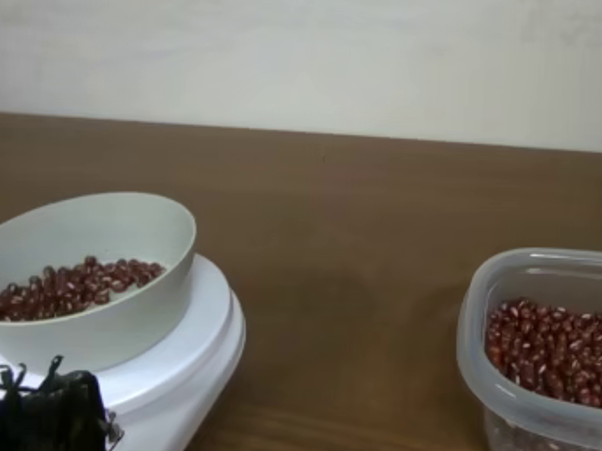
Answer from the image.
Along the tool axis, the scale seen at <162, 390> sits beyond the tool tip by 142 mm.
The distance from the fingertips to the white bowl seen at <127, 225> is 300 mm.
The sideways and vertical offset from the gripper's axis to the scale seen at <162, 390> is 110 mm to the left and 131 mm down.
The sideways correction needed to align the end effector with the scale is 110 mm to the left.
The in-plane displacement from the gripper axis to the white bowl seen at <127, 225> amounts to 160 mm to the left and 89 mm down.
